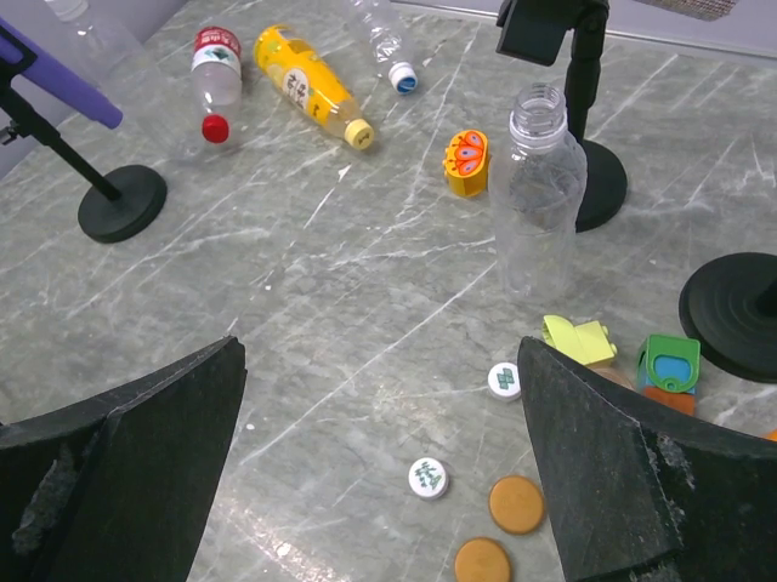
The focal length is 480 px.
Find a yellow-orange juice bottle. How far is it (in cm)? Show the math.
Position in the image: (293, 66)
Endpoints: (298, 106), (332, 73)
Apparent span = √((332 - 298)² + (106 - 73)²) = 47 px
Physical span ≈ 5.5 cm
Depth = focal length × physical span / apparent span = 480 × 5.5 / 47 = 56.2 cm
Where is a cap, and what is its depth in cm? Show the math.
Position in the image: (403, 78)
Endpoints: (396, 63), (410, 91)
Apparent span = √((410 - 396)² + (91 - 63)²) = 31 px
Physical span ≈ 3.6 cm
Depth = focal length × physical span / apparent span = 480 × 3.6 / 31 = 55.7 cm
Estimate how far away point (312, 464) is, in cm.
39.9
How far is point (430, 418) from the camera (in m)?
0.396
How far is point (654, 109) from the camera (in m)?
0.497
